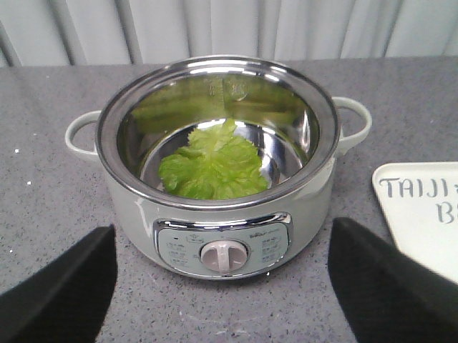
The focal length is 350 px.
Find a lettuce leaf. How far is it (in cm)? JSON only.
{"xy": [215, 166], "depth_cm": 39.1}
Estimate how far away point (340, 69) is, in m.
0.655
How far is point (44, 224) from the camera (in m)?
0.434
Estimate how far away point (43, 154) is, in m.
0.527
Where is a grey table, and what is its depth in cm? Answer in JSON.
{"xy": [43, 186], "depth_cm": 47.9}
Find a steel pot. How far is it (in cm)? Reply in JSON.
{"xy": [222, 246], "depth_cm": 28.2}
